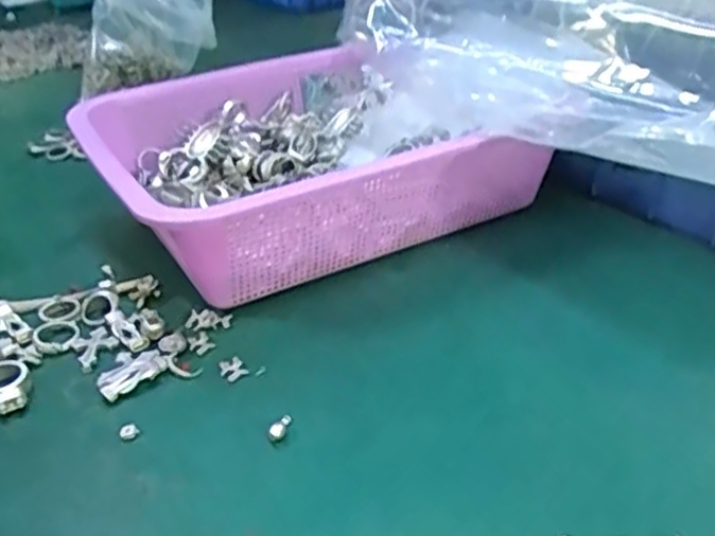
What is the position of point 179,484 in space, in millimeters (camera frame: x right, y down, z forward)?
(-78, 95, 321)

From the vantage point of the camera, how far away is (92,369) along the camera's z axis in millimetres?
387

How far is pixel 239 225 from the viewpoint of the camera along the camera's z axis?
0.369 metres

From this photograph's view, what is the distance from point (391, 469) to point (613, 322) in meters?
0.173

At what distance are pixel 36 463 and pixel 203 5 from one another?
61.4cm

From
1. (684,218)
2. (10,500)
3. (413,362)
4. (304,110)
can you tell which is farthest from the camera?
(304,110)

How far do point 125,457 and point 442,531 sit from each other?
14.6cm

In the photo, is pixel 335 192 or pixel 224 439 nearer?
pixel 224 439

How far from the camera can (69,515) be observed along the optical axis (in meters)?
0.309

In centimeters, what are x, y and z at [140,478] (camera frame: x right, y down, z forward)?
(-9.5, 9.2, 32.3)

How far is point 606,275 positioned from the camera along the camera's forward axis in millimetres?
456

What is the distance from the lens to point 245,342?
1.330ft

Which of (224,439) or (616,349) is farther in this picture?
(616,349)

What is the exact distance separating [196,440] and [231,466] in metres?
0.024

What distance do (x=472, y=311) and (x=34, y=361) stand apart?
0.239m

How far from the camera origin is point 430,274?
17.77 inches

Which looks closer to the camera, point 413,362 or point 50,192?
point 413,362

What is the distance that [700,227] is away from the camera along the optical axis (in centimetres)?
46.9

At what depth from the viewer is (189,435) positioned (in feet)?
1.132

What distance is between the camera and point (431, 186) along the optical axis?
17.42 inches

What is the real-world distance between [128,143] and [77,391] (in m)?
0.208

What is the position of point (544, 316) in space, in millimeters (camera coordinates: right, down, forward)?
(106, 27, 418)

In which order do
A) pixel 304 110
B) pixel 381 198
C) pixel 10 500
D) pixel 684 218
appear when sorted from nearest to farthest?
pixel 10 500
pixel 381 198
pixel 684 218
pixel 304 110
